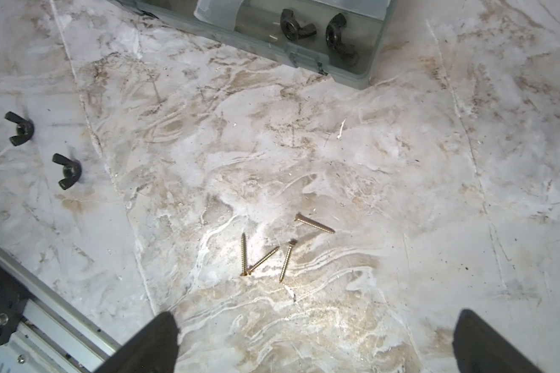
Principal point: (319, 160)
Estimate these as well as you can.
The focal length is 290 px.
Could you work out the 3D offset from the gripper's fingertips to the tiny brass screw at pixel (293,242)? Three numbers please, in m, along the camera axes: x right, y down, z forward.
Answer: (-0.022, 0.022, 0.184)
